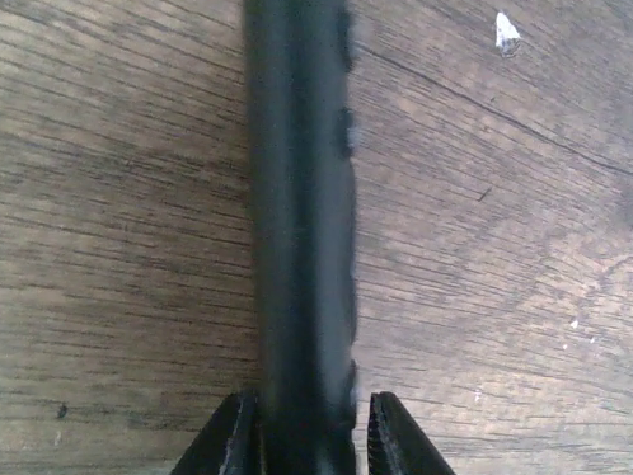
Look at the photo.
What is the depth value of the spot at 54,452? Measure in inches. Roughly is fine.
3 inches

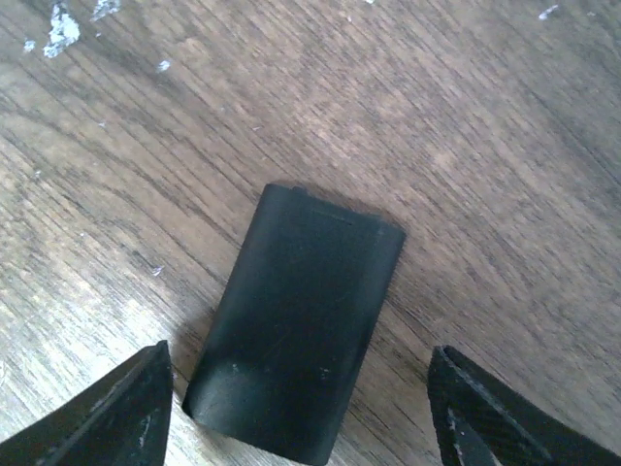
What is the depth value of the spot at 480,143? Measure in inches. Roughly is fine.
4 inches

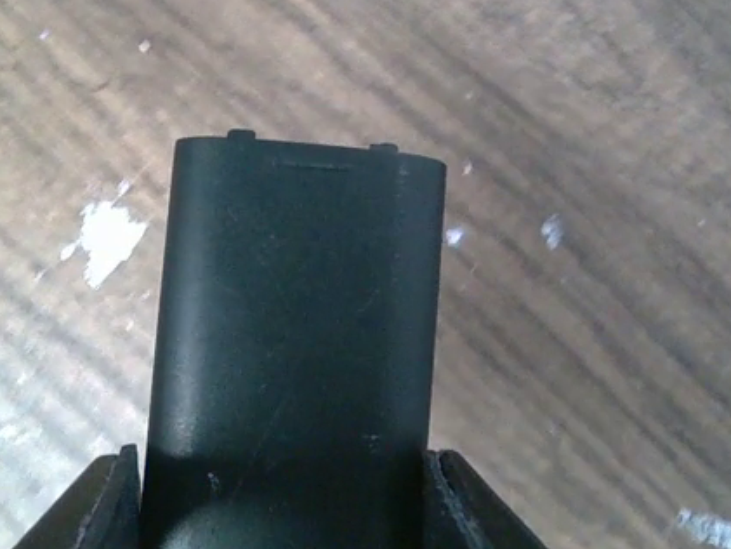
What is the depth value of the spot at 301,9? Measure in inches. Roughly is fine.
7 inches

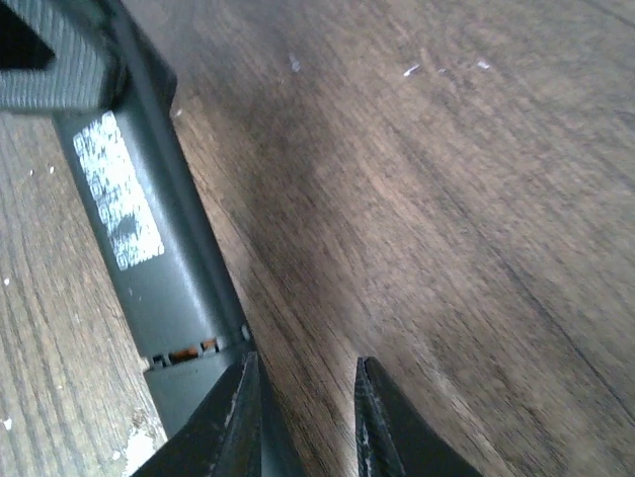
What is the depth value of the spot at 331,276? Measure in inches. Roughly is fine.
5 inches

